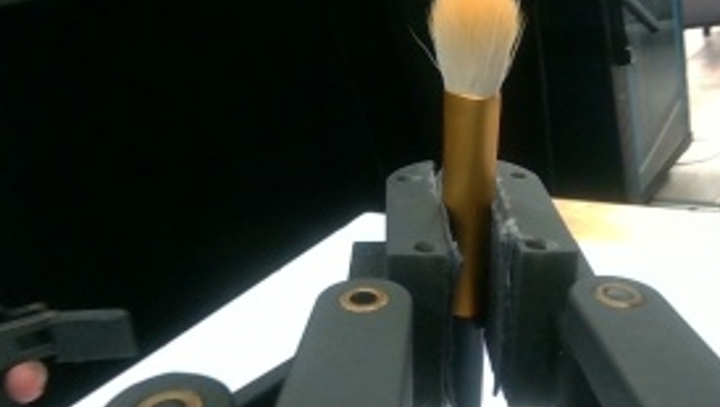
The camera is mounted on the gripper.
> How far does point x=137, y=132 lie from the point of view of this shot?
115.4 centimetres
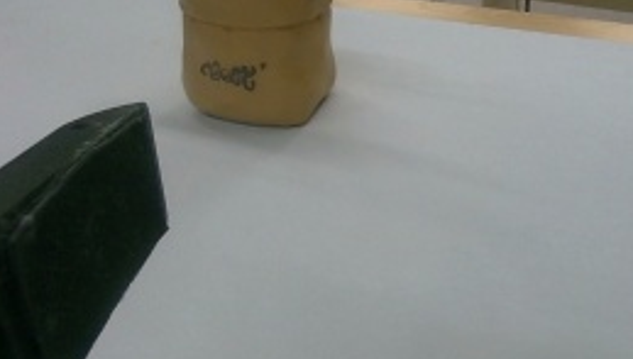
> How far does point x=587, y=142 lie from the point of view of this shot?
25.8 centimetres
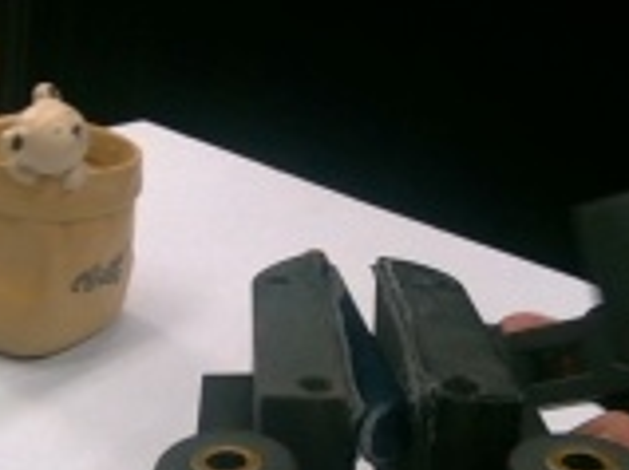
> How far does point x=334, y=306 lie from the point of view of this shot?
10.1 centimetres
